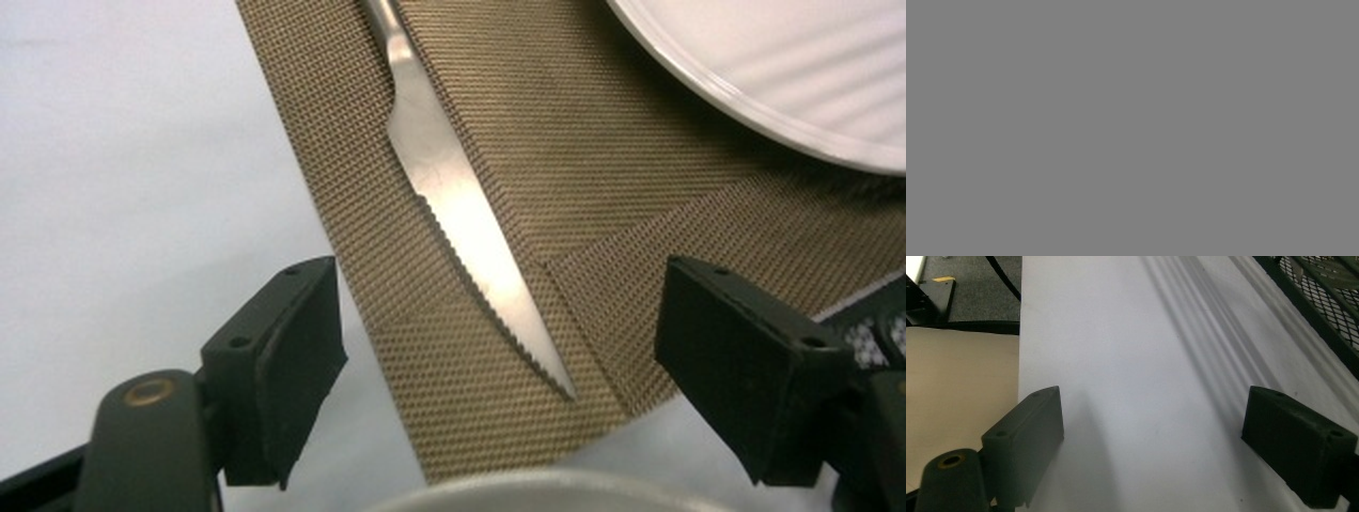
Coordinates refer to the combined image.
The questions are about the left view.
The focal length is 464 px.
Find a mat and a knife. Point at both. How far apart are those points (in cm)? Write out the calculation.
Mat: at (599, 160), depth ≈ 15.7 cm
Knife: at (471, 227), depth ≈ 14.0 cm
Gap across the image ≈ 5.0 cm
Depth gap = 15.7 − 14.0 = 1.7 cm
Straight-line distance = √(gap across the image² + depth gap²) = √(5.0² + 1.7²) = 5.3 cm
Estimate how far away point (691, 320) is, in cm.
8.8
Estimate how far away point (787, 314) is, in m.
0.073
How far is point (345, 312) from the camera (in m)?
0.127
